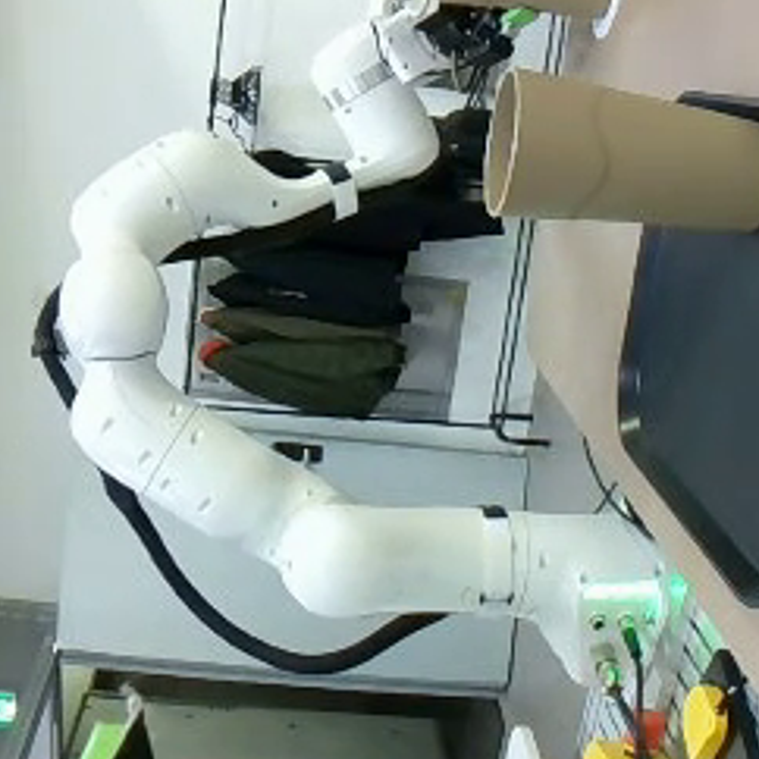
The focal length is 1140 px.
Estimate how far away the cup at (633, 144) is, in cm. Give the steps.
Real size ≈ 7.1 cm
Opposite edges: (627, 221), (637, 96)
Size in pixels = √((637 - 627)² + (221 - 96)²) = 125 px
Distance from the camera = focal length · real size / size in pixels = 1140 · 7.1 / 125 = 64.8 cm
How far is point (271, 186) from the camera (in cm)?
118.6
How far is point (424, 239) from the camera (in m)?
4.235
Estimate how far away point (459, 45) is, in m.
1.129
